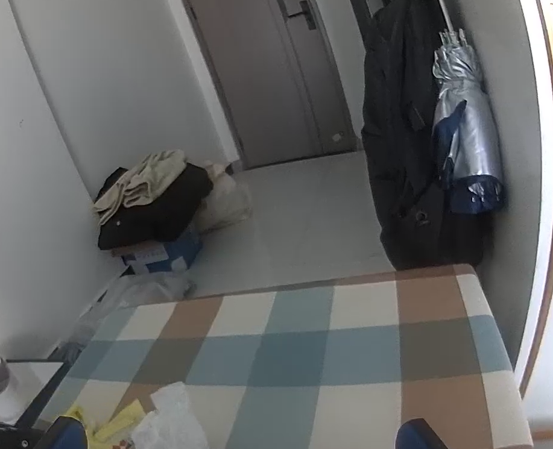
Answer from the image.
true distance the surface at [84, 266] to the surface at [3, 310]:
400 millimeters
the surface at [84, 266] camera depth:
1285 millimeters
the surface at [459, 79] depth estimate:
381 millimeters
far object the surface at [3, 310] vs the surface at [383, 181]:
the surface at [3, 310]
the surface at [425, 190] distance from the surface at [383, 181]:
67 millimeters
